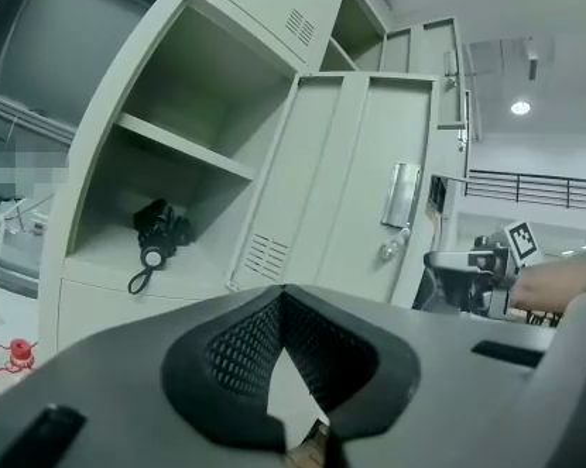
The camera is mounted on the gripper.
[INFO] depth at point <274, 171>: 36.1 cm
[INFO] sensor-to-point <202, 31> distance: 25.7 cm
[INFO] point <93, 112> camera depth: 16.2 cm
